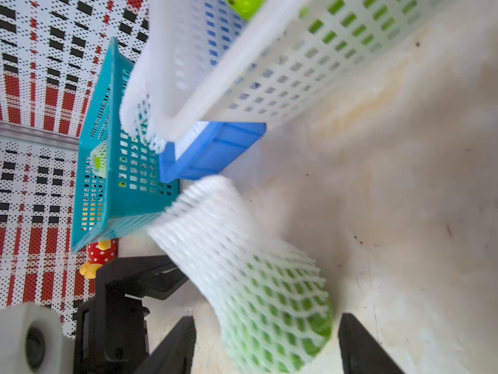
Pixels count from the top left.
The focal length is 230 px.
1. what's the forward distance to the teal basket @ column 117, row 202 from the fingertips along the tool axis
approx. 19 centimeters
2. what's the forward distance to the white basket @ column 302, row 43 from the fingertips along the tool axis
approx. 8 centimeters
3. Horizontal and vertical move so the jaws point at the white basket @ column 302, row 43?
right: 2 centimeters, then up: 10 centimeters
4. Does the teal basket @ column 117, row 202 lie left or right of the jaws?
left
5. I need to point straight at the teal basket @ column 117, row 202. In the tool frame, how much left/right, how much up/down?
left: 18 centimeters, then down: 4 centimeters
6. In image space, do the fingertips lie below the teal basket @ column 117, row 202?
yes
